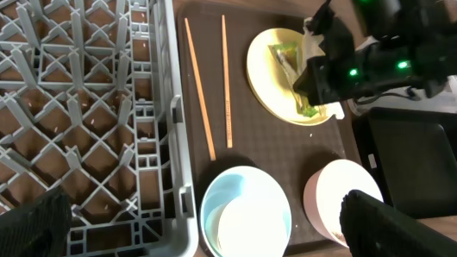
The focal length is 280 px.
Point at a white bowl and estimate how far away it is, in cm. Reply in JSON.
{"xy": [342, 176], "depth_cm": 40.5}
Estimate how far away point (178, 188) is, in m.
0.285
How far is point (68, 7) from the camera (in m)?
0.396
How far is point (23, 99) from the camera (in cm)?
33.9
